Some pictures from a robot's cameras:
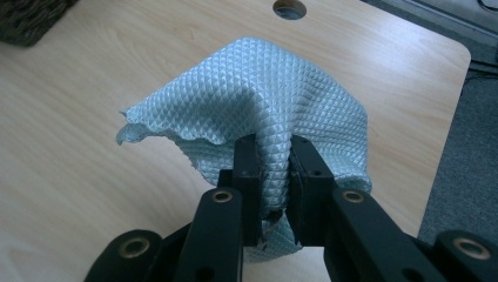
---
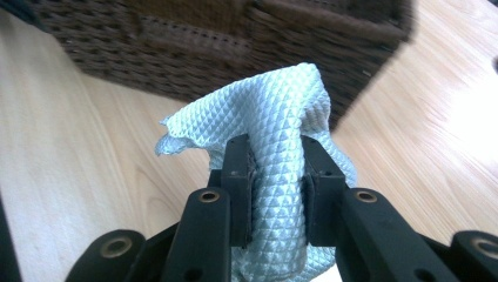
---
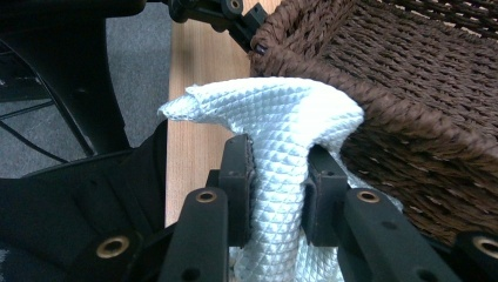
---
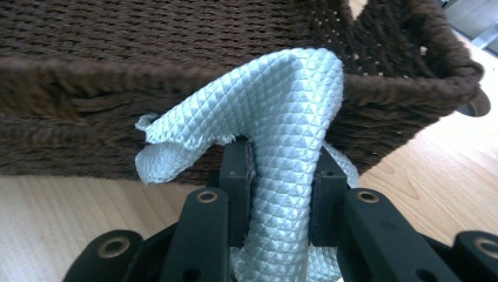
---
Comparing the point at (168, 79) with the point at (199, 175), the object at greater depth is the point at (199, 175).
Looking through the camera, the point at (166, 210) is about 17.9 cm away.
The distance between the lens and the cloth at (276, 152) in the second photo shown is 7.9 cm.
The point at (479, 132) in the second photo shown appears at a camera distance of 25.8 cm.
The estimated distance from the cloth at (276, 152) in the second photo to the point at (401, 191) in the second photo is 19.7 cm.
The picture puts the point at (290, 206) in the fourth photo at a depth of 7.4 cm.
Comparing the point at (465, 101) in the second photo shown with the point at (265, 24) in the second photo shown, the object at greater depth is the point at (465, 101) in the second photo shown.
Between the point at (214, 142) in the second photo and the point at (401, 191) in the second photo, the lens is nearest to the point at (214, 142) in the second photo.
